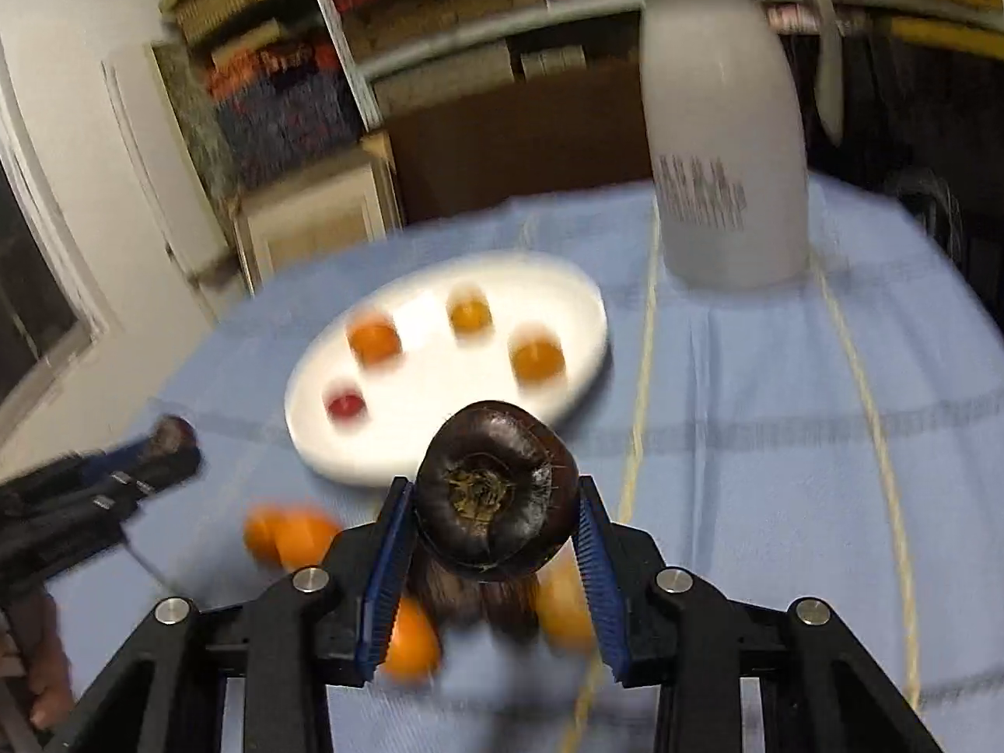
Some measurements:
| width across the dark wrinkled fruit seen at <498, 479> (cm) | 4 |
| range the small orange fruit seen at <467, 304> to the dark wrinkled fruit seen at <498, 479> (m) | 0.30 |
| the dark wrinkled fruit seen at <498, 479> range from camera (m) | 0.11 |
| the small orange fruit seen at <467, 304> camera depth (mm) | 396 |
